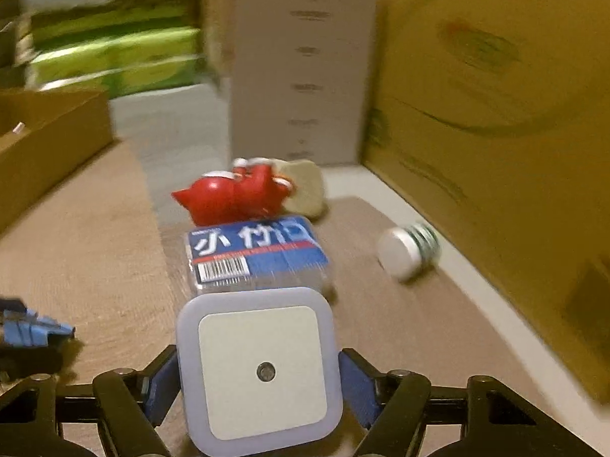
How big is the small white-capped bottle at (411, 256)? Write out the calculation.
Actual size ≈ 3.5 cm
Endpoints: (399, 226), (419, 275)
Apparent size = √((419 − 399)² + (275 − 226)²) = 53 px
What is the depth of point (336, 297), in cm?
23.0
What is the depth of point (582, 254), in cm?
16.0
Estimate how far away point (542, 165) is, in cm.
17.5
